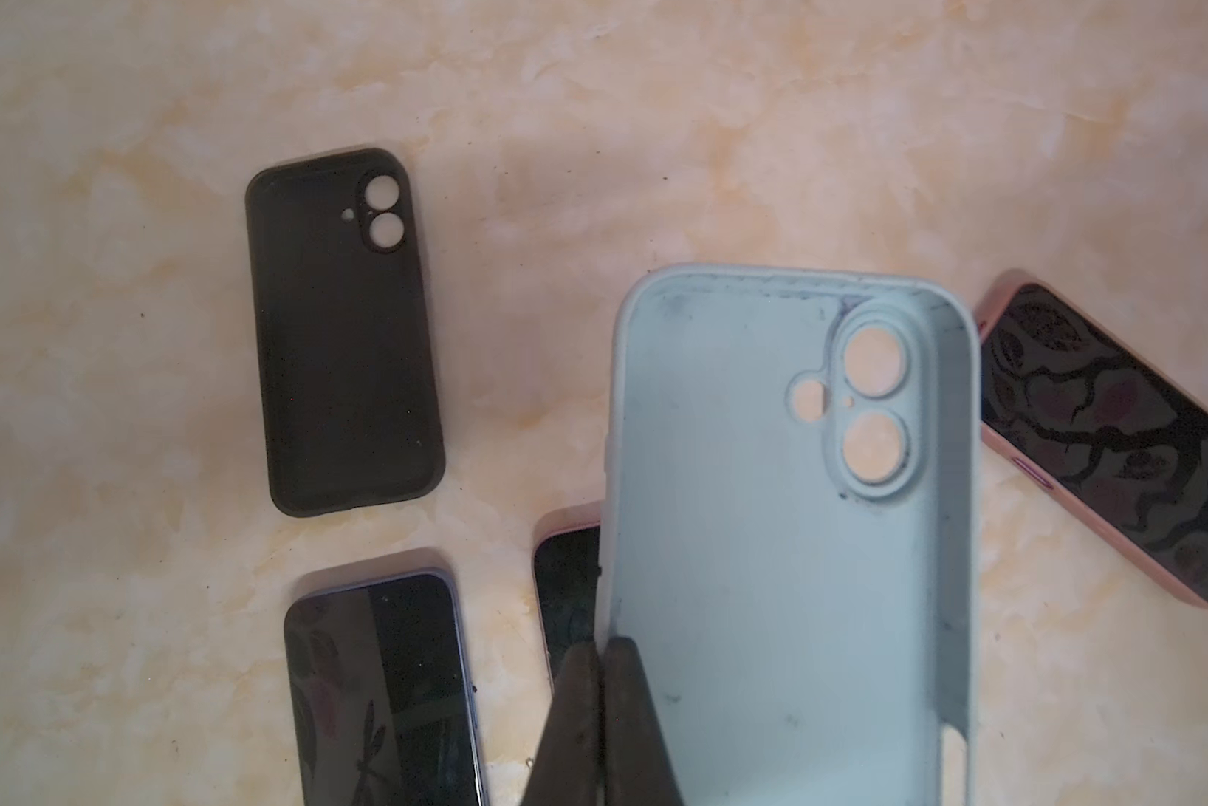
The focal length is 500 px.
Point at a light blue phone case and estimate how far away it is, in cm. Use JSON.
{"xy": [787, 589], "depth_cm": 10.4}
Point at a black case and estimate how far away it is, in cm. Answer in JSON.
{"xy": [339, 296], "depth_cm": 22.7}
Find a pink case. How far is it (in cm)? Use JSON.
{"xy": [998, 296], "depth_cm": 23.9}
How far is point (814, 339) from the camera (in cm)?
10.6
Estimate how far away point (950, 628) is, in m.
0.105
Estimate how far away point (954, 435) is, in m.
0.106
